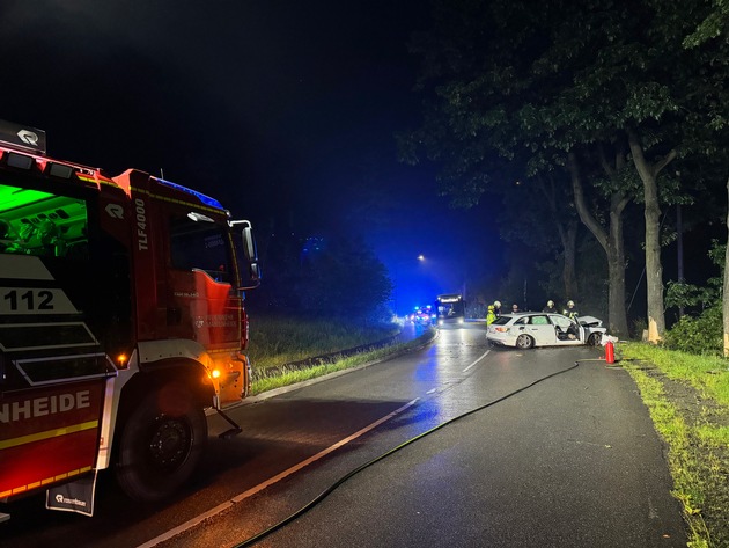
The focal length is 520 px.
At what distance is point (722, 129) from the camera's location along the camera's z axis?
1706cm

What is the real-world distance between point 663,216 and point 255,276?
77.2ft

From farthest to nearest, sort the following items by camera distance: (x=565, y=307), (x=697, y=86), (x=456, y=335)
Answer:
1. (x=565, y=307)
2. (x=456, y=335)
3. (x=697, y=86)

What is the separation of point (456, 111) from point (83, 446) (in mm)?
20481

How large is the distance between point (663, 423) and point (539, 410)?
1.82 metres

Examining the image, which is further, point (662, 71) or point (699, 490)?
point (662, 71)

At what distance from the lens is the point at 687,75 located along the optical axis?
1684cm

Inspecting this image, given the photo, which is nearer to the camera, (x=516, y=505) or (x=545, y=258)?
(x=516, y=505)

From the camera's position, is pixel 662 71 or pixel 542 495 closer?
pixel 542 495

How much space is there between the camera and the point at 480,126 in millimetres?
21812

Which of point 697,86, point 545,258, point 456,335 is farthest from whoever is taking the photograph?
point 545,258

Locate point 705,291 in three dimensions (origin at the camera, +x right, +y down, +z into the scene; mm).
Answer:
(12514, 637, 19062)

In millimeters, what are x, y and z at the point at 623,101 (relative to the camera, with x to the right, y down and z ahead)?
(8703, -5802, 17469)

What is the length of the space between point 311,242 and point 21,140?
30.1 m

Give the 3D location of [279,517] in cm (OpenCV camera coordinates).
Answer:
(-72, 207, 442)

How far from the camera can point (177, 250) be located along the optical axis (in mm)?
5426

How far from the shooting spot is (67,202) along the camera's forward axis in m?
4.52

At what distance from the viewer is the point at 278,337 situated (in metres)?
20.0

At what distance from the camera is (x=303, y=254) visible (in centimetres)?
3422

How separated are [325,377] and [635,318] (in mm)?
27802

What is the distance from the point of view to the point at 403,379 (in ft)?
40.5

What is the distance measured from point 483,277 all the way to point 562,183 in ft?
137

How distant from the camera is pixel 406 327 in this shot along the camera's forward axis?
40062 millimetres
